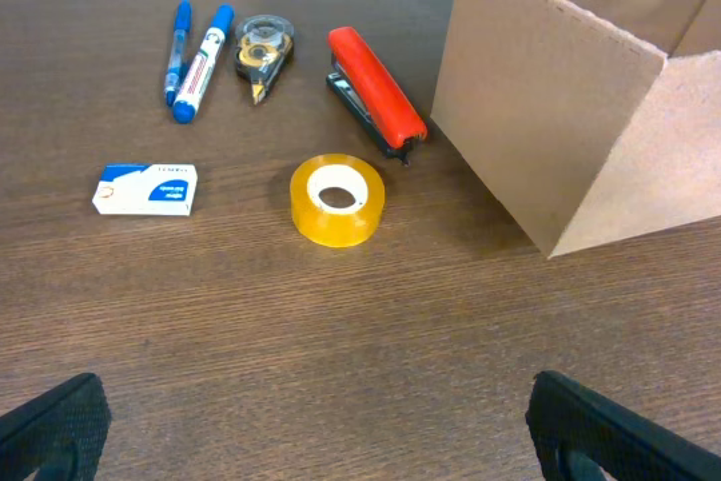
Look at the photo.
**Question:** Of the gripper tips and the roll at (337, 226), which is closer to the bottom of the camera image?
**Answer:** the gripper tips

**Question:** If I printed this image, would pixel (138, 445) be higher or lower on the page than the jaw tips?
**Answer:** lower

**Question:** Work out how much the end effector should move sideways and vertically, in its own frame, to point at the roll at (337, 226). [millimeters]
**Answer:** 7 millimeters to the right; 24 millimeters down

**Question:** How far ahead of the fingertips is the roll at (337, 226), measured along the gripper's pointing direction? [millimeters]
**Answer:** 144 millimeters

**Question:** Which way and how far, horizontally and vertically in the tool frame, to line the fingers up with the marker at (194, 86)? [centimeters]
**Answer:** 8.9 centimeters to the left; 3.7 centimeters up

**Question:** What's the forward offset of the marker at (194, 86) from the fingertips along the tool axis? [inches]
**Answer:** 9.6 inches

